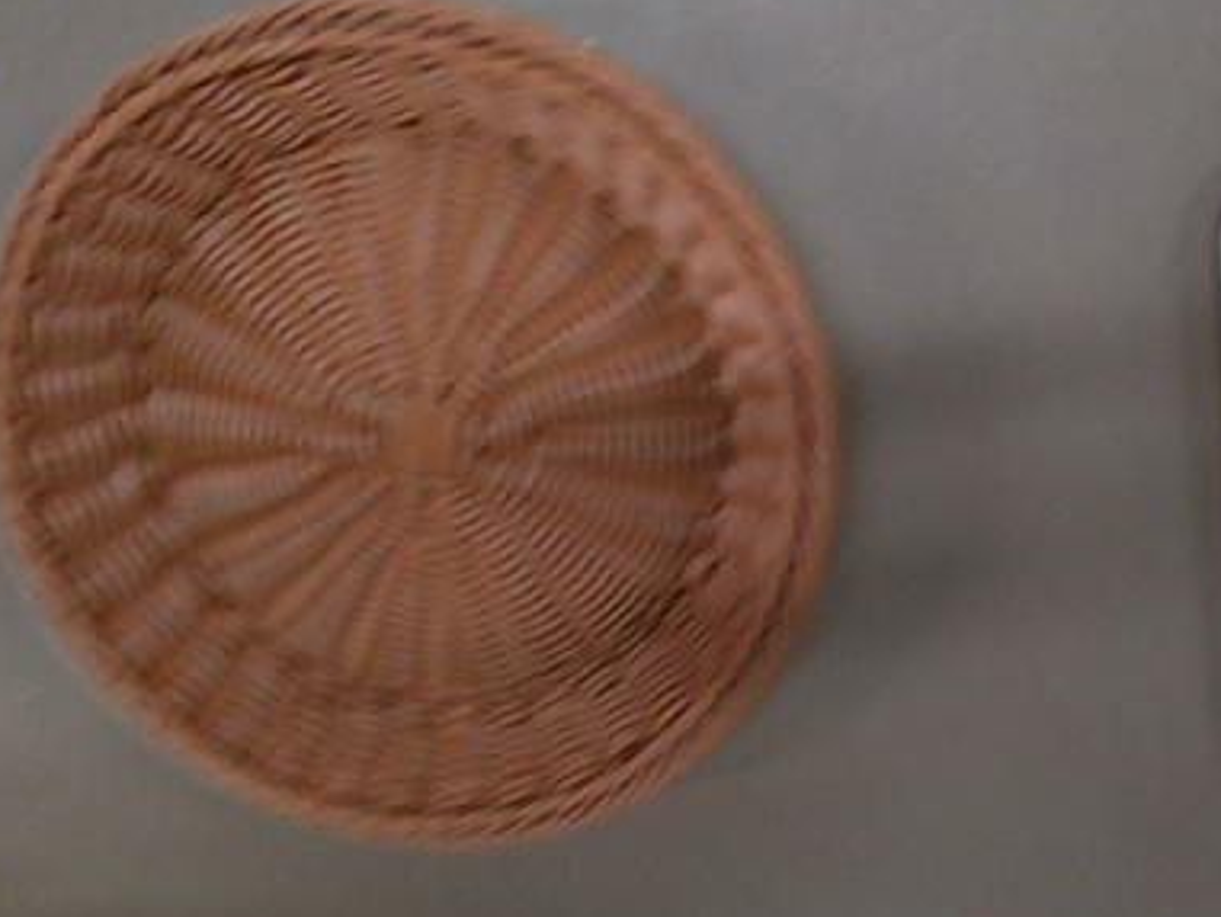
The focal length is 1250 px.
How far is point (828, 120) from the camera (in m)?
0.433
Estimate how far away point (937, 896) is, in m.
0.531
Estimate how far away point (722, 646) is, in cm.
44.7
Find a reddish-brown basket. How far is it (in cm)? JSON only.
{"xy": [405, 412], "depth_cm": 45.6}
